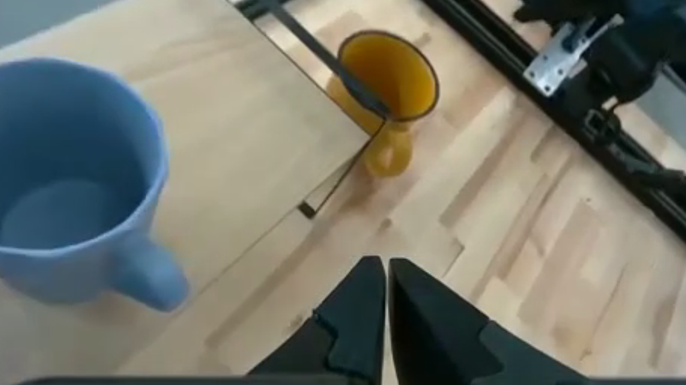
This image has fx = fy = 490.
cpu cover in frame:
0
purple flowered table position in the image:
No purple flowered table visible
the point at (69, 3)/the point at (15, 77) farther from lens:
point at (69, 3)
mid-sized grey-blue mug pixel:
(36, 181)
